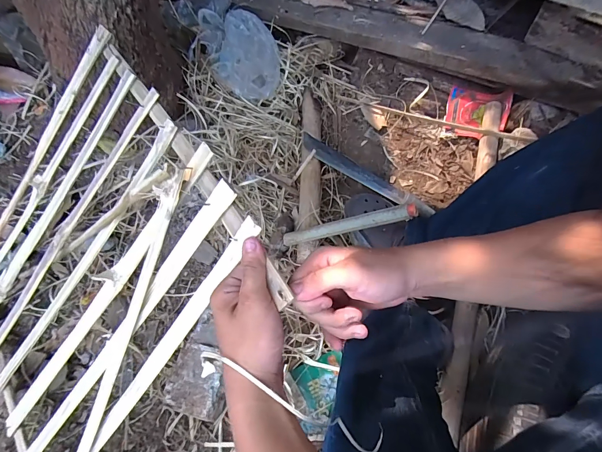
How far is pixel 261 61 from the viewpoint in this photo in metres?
0.845

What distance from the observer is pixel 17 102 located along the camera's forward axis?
0.779 meters

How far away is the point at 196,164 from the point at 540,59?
868 millimetres

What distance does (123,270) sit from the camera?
0.387 metres

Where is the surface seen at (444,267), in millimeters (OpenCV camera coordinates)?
(122, 35, 284)

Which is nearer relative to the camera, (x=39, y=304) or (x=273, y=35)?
(x=39, y=304)

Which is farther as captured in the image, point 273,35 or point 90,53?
point 273,35

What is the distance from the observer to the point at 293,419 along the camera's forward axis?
230 millimetres

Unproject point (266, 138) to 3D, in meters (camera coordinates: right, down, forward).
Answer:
(-0.078, -0.199, 0.754)

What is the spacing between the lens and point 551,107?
81.4cm

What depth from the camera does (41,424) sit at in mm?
519

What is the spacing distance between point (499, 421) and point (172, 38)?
1051 mm

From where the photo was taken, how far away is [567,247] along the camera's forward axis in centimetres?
27.6

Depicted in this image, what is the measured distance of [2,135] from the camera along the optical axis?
753 mm

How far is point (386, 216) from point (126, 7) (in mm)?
548

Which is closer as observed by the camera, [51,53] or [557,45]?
[51,53]

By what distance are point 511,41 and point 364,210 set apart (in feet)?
1.935

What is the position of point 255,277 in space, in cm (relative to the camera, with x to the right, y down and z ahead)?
(-3.6, 4.1, 26.6)

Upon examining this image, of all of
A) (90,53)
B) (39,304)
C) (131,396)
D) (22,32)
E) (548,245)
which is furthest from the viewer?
(22,32)

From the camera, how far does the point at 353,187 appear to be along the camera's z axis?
0.753m

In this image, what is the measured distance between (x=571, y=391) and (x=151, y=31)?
871mm

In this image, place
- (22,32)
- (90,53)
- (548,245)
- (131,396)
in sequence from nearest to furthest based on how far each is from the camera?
(548,245) → (131,396) → (90,53) → (22,32)

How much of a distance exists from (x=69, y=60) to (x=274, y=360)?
0.675m
